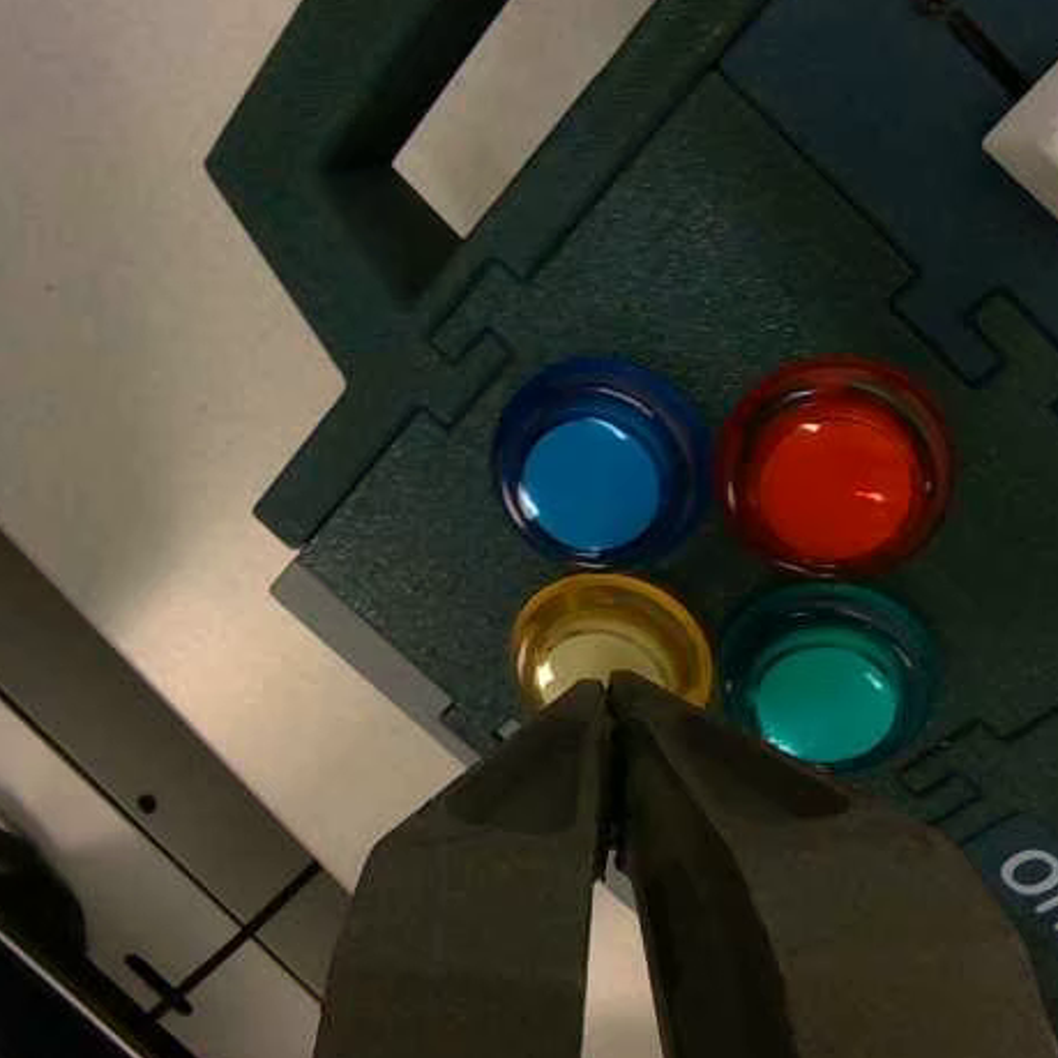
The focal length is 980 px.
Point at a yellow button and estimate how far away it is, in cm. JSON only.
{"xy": [609, 639], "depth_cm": 15.2}
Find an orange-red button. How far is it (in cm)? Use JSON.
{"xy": [833, 475], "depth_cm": 13.3}
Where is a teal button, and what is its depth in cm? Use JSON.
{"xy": [828, 681], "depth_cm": 14.5}
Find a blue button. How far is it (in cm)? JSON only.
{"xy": [595, 480], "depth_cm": 14.2}
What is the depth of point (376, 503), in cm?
16.0
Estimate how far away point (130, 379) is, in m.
0.263
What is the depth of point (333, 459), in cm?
15.9
